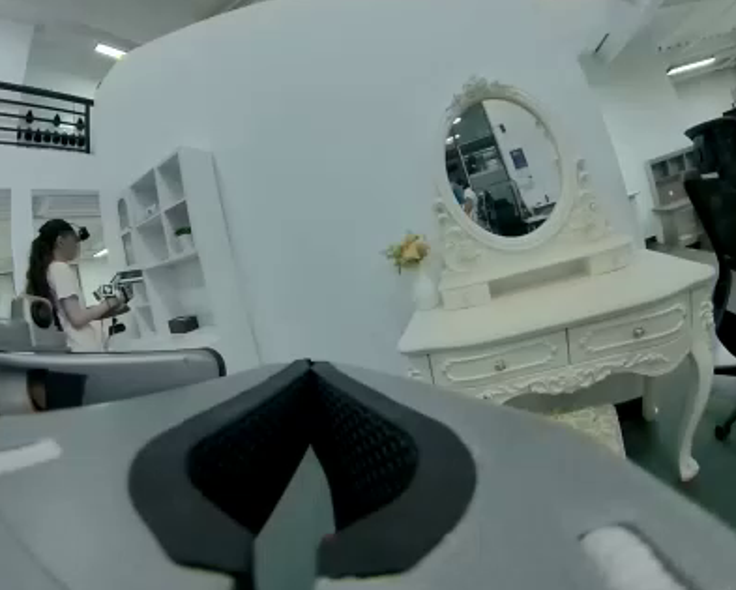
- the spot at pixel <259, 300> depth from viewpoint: 156 cm
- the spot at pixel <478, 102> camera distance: 97 cm
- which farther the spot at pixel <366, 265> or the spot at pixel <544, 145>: the spot at pixel <366, 265>
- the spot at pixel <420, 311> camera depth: 117 cm
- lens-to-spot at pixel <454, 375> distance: 86 cm
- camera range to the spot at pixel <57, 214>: 187 cm
